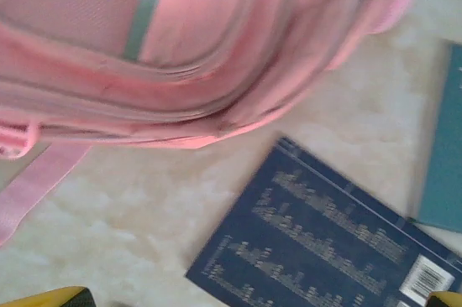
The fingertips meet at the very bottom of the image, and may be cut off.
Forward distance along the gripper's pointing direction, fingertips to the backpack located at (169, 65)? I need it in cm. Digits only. 13.5
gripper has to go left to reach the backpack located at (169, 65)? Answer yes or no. Yes
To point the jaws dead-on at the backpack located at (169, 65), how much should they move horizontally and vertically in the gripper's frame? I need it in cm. left 5.6, up 4.9
